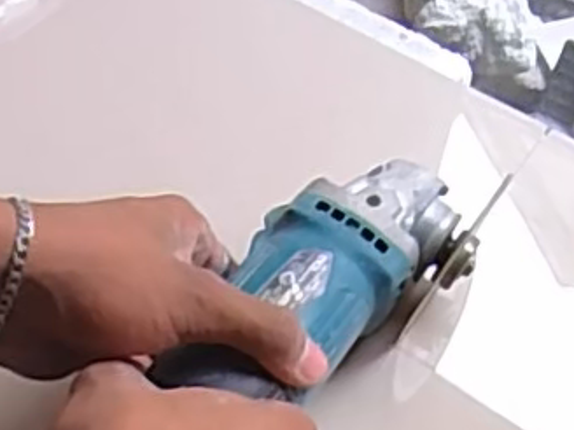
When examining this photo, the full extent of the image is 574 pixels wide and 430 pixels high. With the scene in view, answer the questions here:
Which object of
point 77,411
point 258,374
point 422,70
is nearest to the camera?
point 77,411

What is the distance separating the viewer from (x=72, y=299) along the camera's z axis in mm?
368

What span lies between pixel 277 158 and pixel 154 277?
0.922 ft

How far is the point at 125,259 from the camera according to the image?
37.8 cm

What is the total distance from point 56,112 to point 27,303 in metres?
0.331

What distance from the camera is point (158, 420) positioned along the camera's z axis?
34.3 centimetres

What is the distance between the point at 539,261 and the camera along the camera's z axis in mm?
591

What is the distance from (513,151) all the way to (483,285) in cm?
8.5

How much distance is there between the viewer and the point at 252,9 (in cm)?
66.2

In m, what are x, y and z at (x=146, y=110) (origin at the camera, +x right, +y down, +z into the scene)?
(-0.095, -0.071, 0.680)

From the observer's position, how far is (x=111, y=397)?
0.355 meters

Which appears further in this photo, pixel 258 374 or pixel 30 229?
pixel 258 374

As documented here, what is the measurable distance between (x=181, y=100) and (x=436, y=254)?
0.258 meters

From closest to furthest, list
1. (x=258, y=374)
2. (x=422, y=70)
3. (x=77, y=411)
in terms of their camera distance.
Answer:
(x=77, y=411), (x=258, y=374), (x=422, y=70)

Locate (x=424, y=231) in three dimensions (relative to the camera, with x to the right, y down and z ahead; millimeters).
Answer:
(66, 8, 476)

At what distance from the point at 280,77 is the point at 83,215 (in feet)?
0.954

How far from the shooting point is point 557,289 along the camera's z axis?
592 millimetres

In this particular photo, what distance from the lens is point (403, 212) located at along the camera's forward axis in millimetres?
469

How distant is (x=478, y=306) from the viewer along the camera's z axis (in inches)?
23.63

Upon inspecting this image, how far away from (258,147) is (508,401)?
225 mm

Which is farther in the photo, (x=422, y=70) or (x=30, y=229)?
(x=422, y=70)

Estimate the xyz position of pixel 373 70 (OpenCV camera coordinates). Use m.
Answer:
(0.056, -0.093, 0.637)

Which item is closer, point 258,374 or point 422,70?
point 258,374
